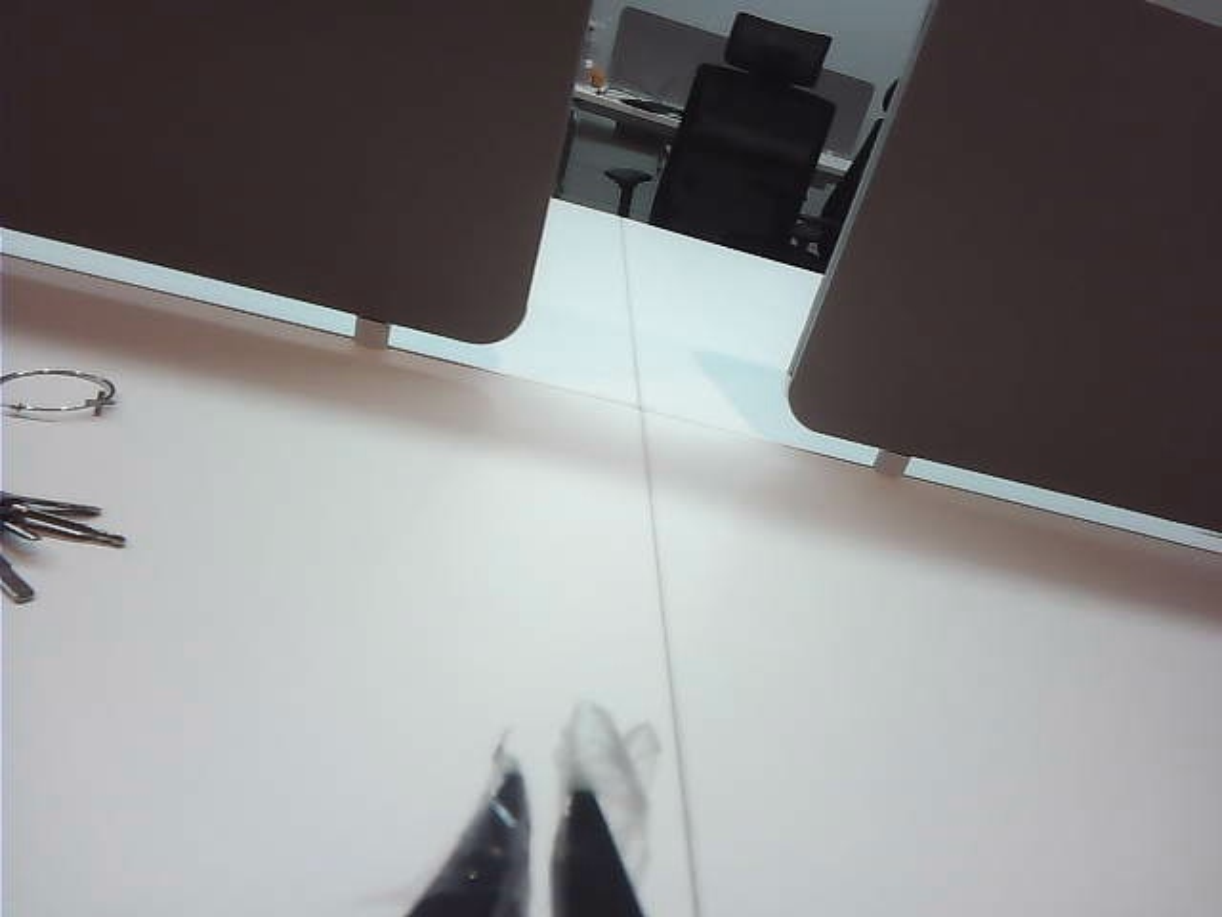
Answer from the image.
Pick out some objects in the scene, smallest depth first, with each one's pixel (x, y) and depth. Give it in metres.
1. metal key: [12, 585], 0.325 m
2. metal key: [37, 522], 0.359 m
3. dark desk divider panel: [380, 161], 0.541 m
4. dark desk divider panel: [1026, 281], 0.595 m
5. black office chair: [737, 172], 2.876 m
6. dark desk divider panel: [657, 56], 3.872 m

